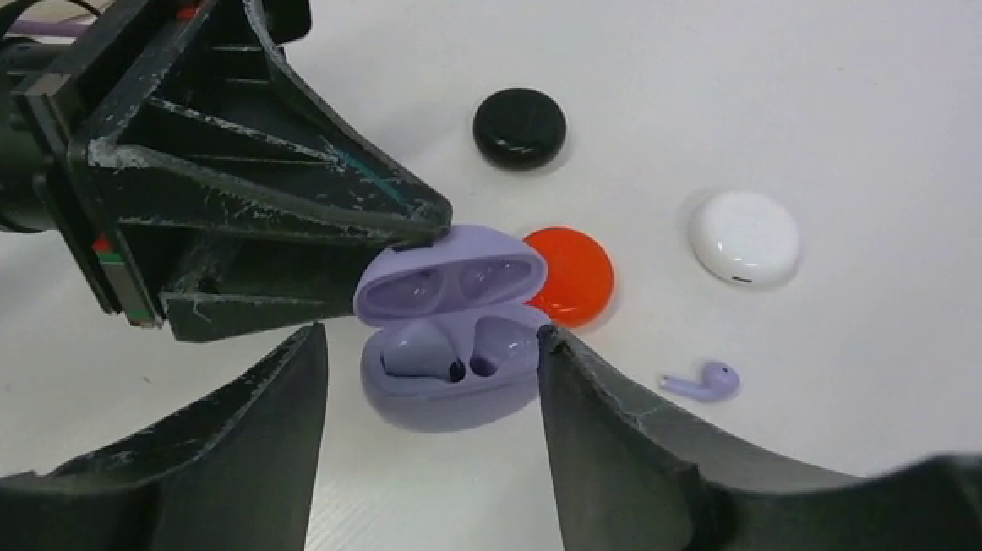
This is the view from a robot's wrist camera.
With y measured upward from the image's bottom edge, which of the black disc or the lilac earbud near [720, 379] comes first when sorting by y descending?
the black disc

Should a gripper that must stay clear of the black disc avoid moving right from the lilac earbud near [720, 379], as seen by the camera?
no

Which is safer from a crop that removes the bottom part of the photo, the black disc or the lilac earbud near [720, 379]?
the black disc

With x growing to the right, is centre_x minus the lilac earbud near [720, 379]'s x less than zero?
yes

